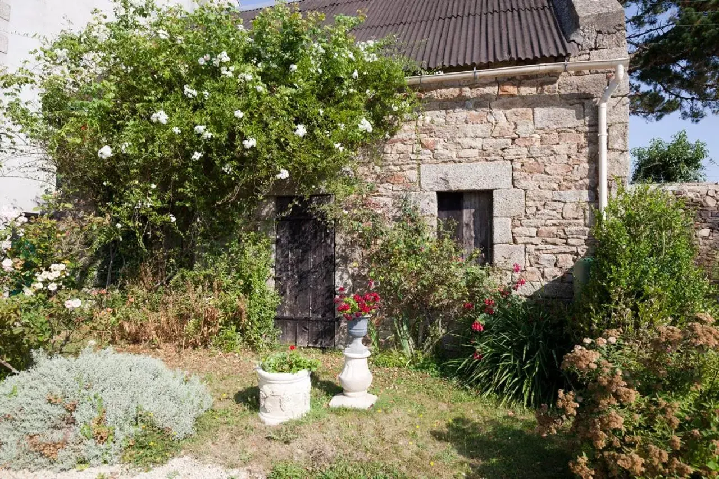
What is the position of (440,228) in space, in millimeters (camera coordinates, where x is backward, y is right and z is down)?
(-5547, 1015, -134)

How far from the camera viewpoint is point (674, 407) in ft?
7.70

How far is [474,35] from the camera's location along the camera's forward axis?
6.08 m

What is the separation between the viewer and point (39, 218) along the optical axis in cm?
504

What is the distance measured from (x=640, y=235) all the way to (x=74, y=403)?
4835 millimetres

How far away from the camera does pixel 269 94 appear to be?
559 centimetres

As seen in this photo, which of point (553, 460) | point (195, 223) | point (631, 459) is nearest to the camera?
point (631, 459)

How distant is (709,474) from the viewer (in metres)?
2.19

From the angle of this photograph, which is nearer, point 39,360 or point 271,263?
point 39,360

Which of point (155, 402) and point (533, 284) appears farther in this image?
point (533, 284)

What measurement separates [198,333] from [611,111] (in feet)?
18.5

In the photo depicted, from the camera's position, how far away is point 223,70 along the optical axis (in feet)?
17.6

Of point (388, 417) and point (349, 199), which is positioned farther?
point (349, 199)

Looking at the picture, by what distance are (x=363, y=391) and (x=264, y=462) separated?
1247 mm

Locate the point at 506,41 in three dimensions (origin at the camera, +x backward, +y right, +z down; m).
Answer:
(-5.74, 1.90, -2.57)

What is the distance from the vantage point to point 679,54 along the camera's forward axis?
860 centimetres

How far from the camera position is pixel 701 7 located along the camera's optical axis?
8109 millimetres

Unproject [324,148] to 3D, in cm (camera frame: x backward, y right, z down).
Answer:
(-548, -43, -112)

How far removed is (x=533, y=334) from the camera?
450cm

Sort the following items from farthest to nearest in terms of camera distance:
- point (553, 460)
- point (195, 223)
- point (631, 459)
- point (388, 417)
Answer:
point (195, 223)
point (388, 417)
point (553, 460)
point (631, 459)

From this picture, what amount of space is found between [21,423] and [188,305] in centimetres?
273

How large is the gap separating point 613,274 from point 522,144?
2.05m

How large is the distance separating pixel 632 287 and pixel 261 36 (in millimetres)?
4972
